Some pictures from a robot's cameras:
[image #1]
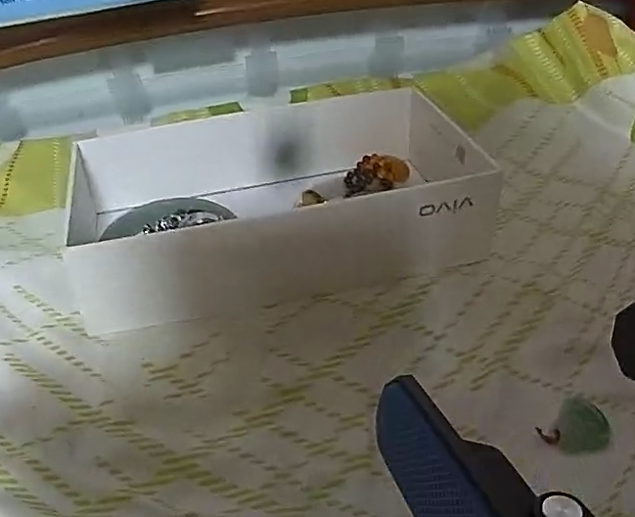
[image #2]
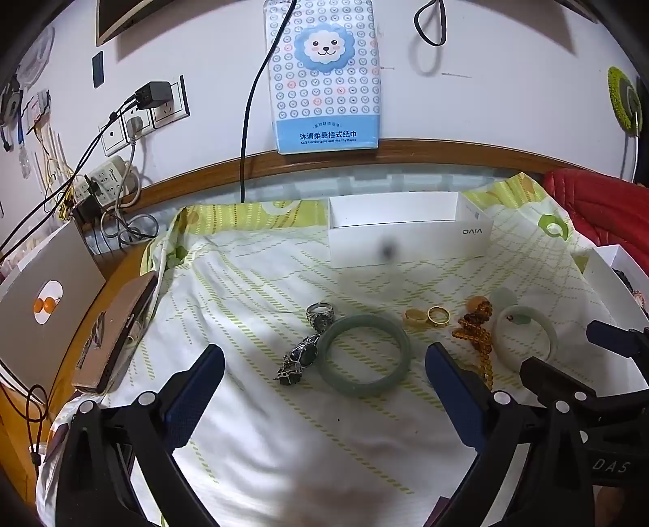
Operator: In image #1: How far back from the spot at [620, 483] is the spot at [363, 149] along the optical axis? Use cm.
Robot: Around 14.7 cm, I think.
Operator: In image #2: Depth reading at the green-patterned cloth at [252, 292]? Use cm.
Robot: Roughly 25.1 cm.
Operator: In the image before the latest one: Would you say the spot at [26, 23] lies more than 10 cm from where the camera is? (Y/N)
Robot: Y
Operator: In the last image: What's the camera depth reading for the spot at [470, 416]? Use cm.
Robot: It's roughly 6.4 cm from the lens.
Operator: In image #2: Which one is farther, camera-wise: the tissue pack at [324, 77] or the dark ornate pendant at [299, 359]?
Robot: Looks like the tissue pack.
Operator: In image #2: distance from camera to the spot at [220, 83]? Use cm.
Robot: Close to 30.7 cm.
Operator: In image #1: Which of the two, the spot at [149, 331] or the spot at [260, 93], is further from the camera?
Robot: The spot at [260, 93] is the farther one.
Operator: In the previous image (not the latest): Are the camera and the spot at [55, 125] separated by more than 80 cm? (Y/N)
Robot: N
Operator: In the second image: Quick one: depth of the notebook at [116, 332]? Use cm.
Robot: Somewhere near 18.0 cm.
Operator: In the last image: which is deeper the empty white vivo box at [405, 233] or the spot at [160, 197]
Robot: Looks like the spot at [160, 197].
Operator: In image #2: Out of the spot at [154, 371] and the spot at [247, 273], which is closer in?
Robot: The spot at [154, 371].
